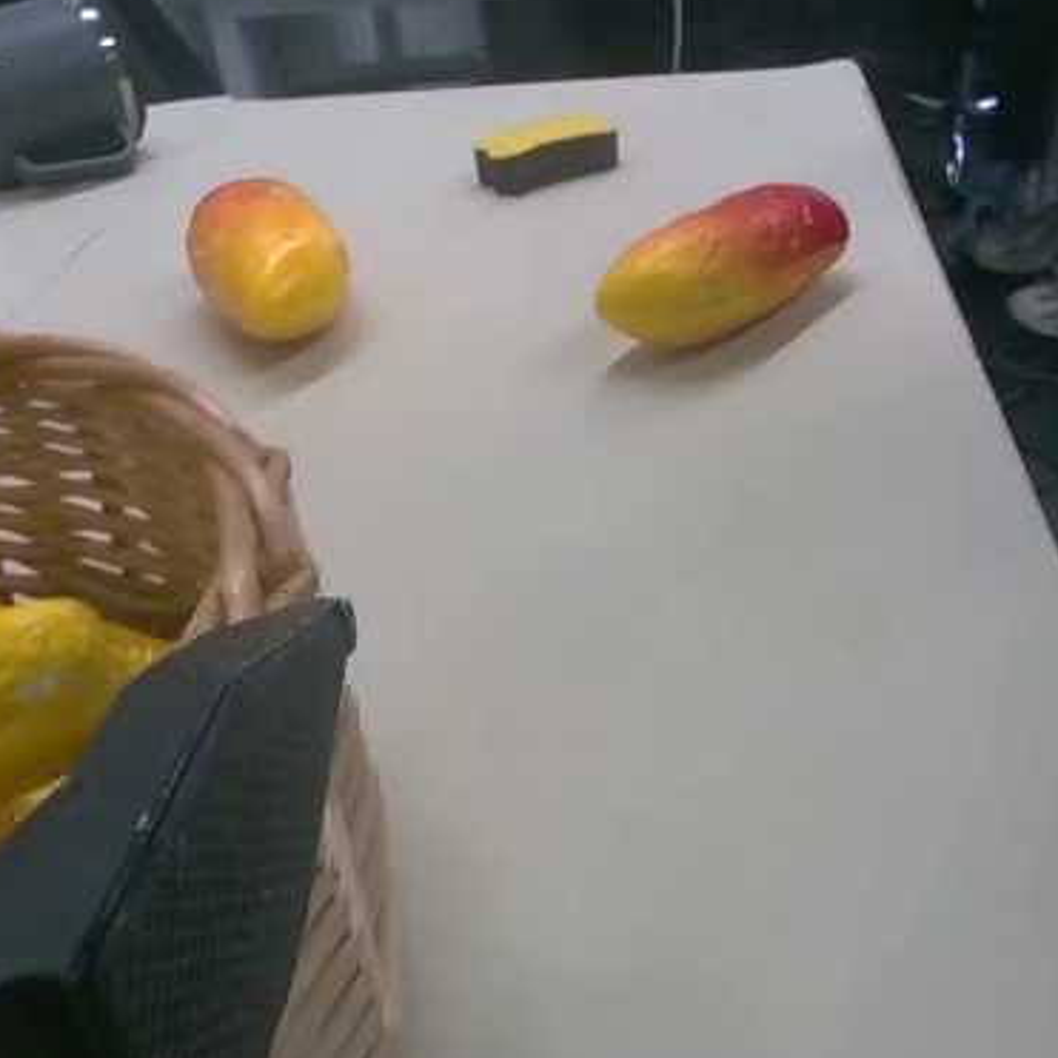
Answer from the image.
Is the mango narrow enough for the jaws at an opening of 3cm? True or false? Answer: False.
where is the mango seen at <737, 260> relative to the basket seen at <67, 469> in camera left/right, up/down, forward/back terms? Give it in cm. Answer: 16.0 to the right, 8.6 up, 16.5 forward
